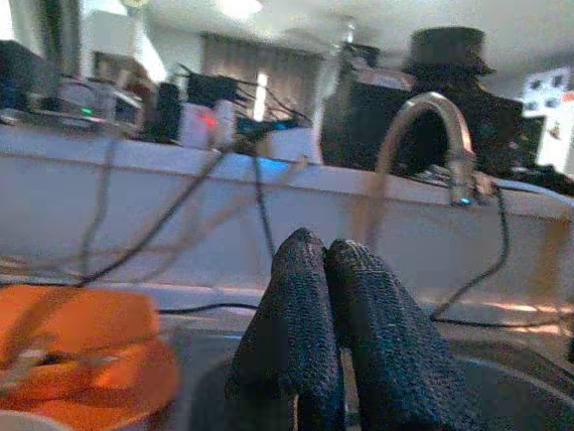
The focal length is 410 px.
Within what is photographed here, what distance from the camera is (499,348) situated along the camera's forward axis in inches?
23.00

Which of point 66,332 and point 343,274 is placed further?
point 66,332

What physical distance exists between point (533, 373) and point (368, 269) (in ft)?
1.902

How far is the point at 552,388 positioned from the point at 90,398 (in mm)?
527

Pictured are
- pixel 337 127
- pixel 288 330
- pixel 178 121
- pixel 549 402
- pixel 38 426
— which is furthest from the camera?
pixel 337 127

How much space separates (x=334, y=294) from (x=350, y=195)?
49.3 cm

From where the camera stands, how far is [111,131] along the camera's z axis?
1.616 ft

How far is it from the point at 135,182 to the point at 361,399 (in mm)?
501

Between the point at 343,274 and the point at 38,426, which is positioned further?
the point at 38,426

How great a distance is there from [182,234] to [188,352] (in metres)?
0.151

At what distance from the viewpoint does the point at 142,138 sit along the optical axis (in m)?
0.532

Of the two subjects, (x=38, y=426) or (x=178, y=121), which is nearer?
(x=38, y=426)

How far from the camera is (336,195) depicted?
0.561 metres

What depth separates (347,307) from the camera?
0.239 ft

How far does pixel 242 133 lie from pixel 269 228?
13.1 centimetres

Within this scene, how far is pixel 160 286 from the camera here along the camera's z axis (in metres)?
0.552

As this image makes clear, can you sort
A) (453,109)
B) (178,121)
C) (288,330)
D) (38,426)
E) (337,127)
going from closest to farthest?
(288,330)
(38,426)
(453,109)
(178,121)
(337,127)

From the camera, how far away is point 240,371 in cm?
6.6

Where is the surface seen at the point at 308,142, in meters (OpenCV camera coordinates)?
(0.028, -0.094, 0.525)

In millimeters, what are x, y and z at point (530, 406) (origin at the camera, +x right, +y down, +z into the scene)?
(285, 223, 467)

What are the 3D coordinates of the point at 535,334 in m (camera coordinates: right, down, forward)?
(0.396, 0.190, 0.638)

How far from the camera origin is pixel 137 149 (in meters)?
0.508

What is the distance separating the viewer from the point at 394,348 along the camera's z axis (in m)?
0.062
